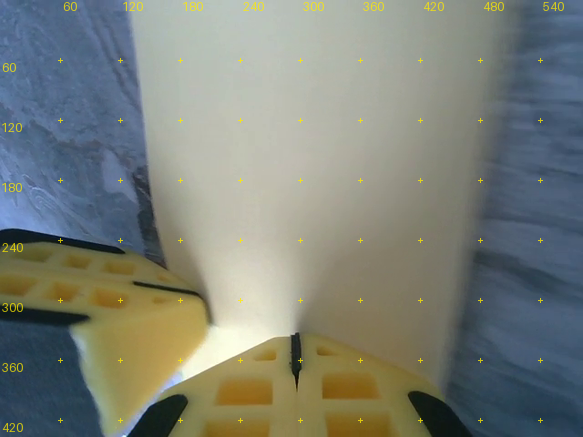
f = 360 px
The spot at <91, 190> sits 14.3 centimetres from the camera.
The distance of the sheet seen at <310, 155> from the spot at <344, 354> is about 4.4 centimetres.
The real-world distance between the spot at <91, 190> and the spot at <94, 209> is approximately 0.9 centimetres.
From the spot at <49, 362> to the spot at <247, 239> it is 5.5 centimetres.
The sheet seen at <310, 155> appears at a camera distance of 7.4 centimetres.
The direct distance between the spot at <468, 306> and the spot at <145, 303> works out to 8.4 centimetres.
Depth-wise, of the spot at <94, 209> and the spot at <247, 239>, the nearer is the spot at <247, 239>.
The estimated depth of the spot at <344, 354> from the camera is 7.7 centimetres.
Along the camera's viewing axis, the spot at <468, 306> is 6.4 centimetres out.
